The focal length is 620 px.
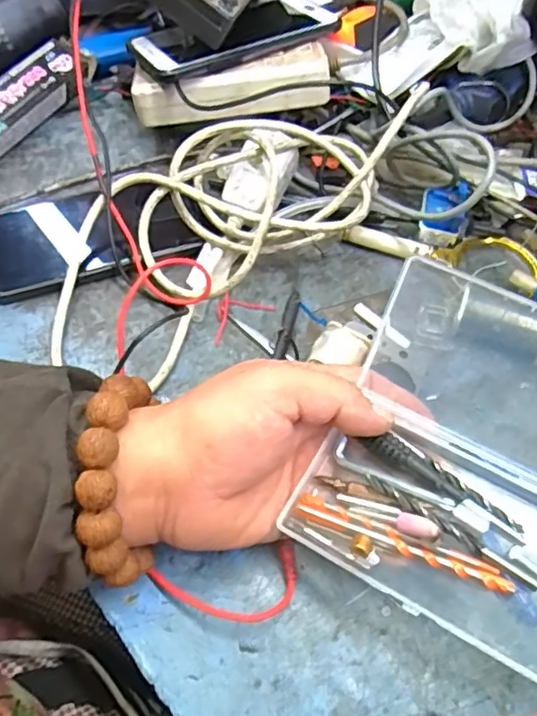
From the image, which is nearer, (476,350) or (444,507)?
(444,507)

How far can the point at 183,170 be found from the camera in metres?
0.426

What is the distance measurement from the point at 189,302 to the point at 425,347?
16.2 centimetres

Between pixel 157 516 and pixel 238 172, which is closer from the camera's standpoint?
pixel 157 516

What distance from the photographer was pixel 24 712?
32.3cm

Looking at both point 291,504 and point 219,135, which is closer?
point 291,504

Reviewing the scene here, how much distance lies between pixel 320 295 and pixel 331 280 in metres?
0.017

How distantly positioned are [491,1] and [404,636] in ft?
1.449

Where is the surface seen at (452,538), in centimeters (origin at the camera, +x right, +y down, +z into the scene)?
(8.9, 8.8, 29.4)

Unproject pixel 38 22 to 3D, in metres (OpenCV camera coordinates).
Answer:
(-0.190, -0.278, 0.525)

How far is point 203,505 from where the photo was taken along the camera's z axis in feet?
0.936

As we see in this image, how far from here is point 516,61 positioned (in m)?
0.493

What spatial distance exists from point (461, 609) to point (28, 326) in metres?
0.311

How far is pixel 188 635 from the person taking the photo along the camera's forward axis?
12.37 inches

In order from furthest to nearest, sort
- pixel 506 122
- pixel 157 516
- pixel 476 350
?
1. pixel 506 122
2. pixel 476 350
3. pixel 157 516

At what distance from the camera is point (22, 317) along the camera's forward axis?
1.361 feet

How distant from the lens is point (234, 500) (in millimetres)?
293

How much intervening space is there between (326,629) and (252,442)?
117 mm

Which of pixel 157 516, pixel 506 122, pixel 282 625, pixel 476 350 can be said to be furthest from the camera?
pixel 506 122

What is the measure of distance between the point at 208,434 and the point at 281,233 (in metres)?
0.202

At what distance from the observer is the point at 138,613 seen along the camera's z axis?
0.319 metres

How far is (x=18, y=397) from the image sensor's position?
11.55 inches

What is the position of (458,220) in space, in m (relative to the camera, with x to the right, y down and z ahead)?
(0.138, -0.099, 0.445)
